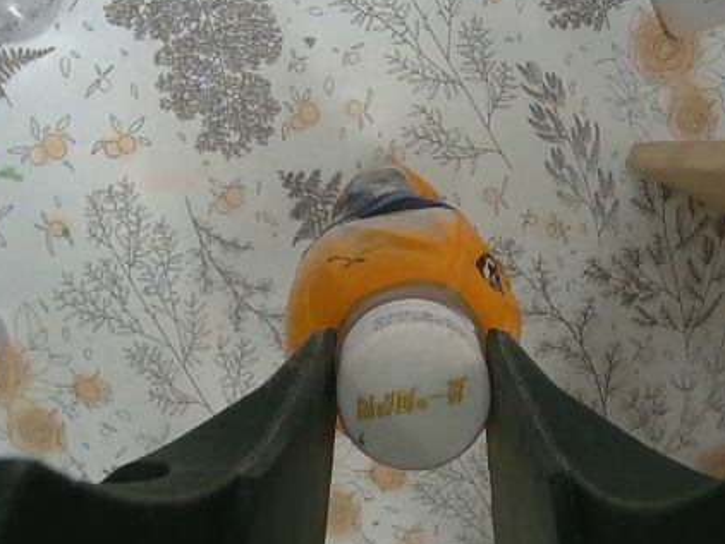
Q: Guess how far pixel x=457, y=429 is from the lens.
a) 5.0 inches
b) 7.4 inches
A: a
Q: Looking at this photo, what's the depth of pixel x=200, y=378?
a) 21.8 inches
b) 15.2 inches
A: b
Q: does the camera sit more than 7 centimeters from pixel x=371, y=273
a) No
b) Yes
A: b
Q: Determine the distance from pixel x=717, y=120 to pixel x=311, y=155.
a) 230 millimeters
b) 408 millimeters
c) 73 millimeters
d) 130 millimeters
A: a
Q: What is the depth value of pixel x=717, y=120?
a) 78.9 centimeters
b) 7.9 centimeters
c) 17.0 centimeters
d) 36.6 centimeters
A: d
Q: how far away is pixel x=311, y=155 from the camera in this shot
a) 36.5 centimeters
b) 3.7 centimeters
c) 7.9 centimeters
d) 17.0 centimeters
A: a
